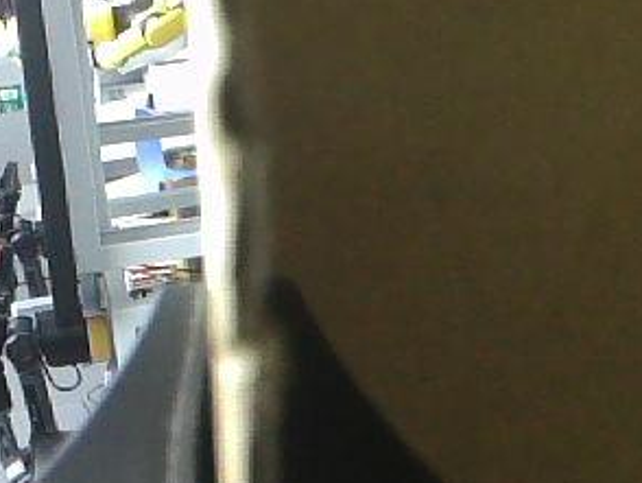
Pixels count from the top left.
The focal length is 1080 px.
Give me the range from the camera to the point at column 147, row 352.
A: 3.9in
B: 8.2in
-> A
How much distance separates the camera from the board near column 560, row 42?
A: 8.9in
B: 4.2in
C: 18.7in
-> B
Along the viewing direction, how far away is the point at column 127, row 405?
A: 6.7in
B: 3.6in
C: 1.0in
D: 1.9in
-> B
